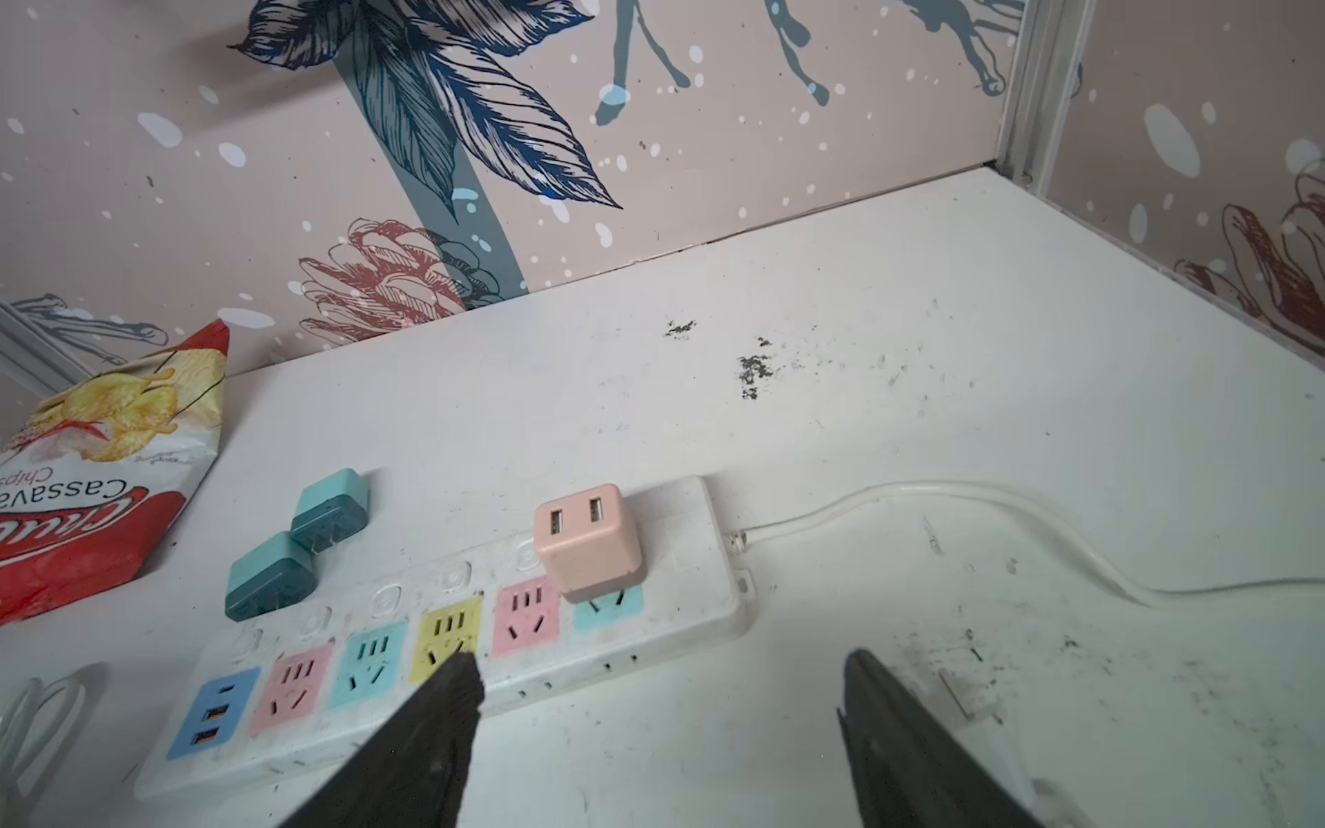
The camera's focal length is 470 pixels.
Please work out how wide the plug near 586,541 is. (Unit: centimetres) Reply in plain English.
4.2 cm wide.
Please report the distance between the lens and the plug near 586,541. (Unit: centimetres) Reply in plain English.
Estimated at 19.7 cm.
how far is it the power strip near 297,682 to the blue cube socket near 333,501
(Unit: centimetres) Reply in plain English.
approx 12.6 cm
